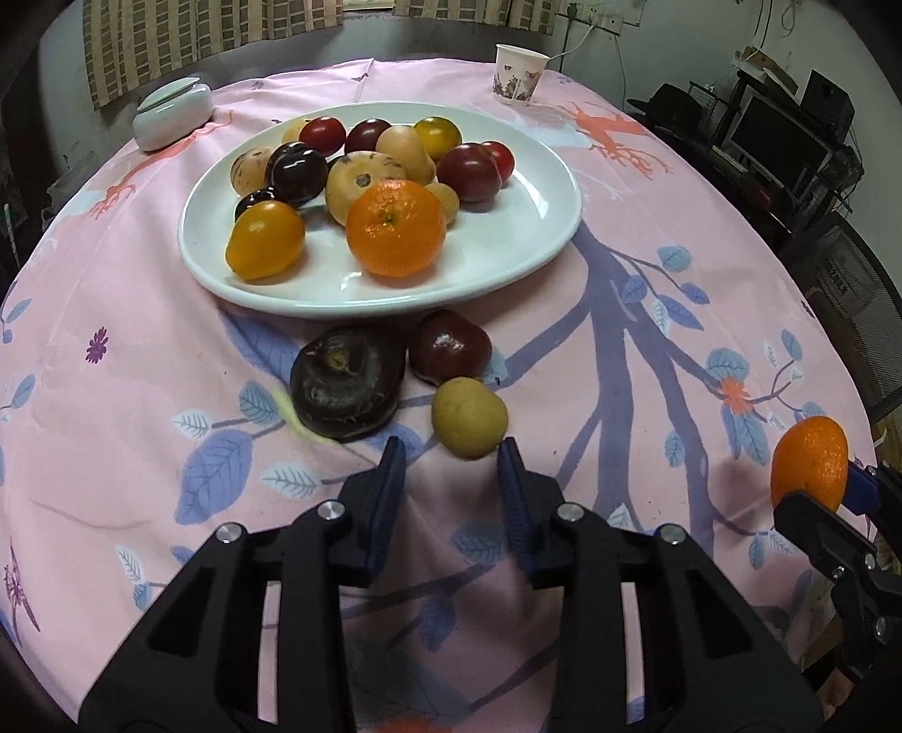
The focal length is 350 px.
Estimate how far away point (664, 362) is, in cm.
16.2
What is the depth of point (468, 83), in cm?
40.6
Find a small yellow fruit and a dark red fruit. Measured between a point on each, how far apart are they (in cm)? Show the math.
Small yellow fruit: pixel (469, 418), depth: about 11.7 cm
Dark red fruit: pixel (450, 347), depth: about 13.2 cm
Gap in the image plane: about 2.5 cm
Depth gap = 13.2 - 11.7 = 1.5 cm
Distance = sqrt(gap in the image plane^2 + depth gap^2) = sqrt(2.5^2 + 1.5^2) = 2.9 cm
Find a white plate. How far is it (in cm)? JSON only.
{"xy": [536, 226], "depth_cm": 19.2}
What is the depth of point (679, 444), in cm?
13.7
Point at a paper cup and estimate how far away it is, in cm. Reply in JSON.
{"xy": [517, 75], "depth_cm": 32.9}
